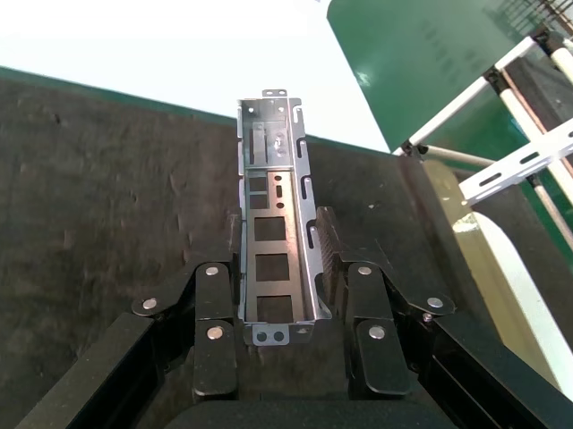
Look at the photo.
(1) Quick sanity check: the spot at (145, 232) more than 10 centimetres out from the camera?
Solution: Yep
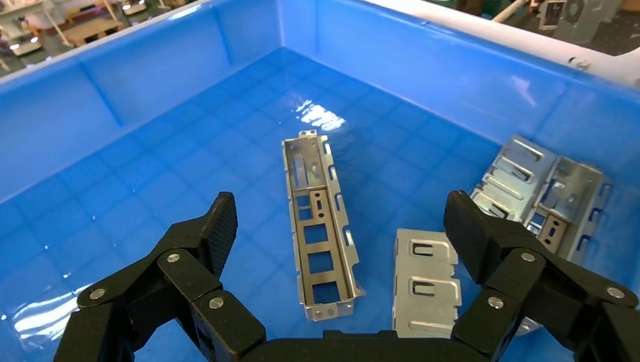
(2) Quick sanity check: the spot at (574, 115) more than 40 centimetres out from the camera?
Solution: Nope
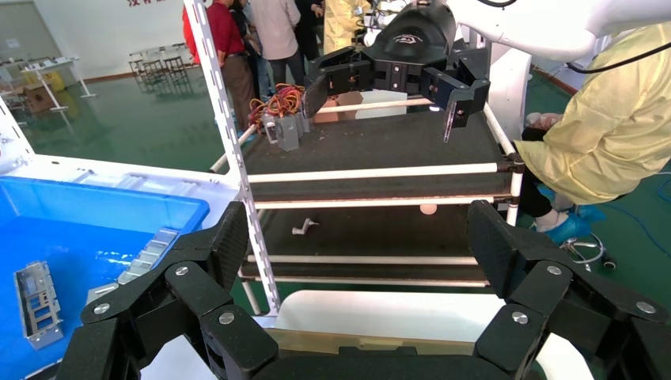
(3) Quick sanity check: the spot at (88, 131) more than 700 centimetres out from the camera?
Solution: Nope
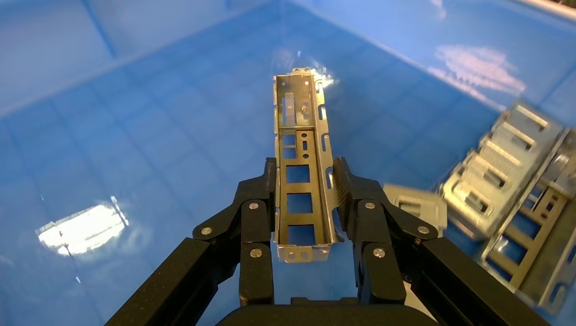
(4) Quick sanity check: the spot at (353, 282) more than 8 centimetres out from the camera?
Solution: Yep
